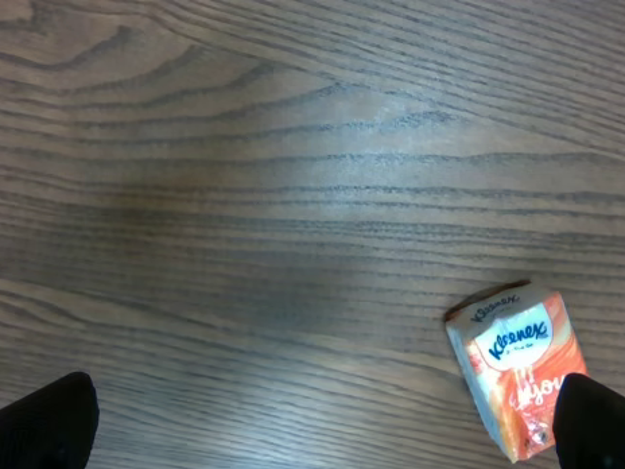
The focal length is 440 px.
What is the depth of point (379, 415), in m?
0.231
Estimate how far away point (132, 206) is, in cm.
19.9
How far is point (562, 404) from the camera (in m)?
0.084
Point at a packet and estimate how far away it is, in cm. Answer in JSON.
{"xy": [512, 337], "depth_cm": 20.4}
